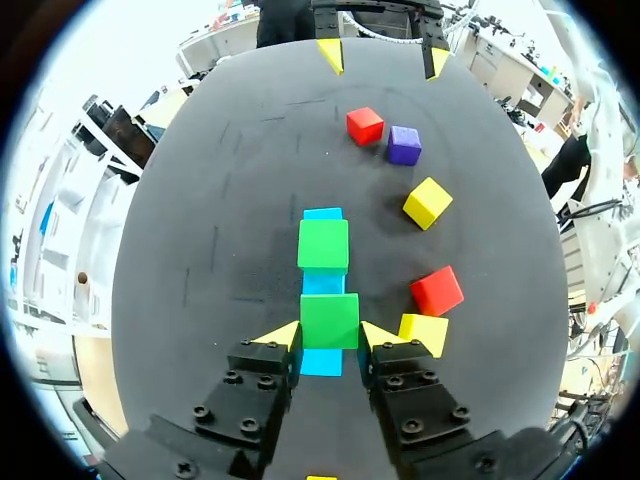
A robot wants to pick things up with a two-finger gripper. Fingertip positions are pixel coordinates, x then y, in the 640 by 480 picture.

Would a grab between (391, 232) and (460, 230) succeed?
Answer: No

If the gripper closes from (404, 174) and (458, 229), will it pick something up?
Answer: Yes

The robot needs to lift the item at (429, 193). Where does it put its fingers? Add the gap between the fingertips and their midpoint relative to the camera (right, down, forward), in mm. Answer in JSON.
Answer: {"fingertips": [[417, 249], [427, 174]], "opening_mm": 85, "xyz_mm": [89, -34, 184]}

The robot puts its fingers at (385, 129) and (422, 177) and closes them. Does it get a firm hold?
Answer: No

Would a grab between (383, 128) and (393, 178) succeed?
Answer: No

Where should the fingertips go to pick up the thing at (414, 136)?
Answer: [[377, 149], [422, 153]]

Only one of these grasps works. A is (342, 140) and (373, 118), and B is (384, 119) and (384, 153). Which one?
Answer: A

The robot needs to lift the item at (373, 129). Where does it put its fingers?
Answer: [[341, 142], [388, 126]]

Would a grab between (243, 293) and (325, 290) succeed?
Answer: No

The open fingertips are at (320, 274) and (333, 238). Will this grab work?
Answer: No

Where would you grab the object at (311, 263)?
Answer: [[292, 256], [363, 256]]

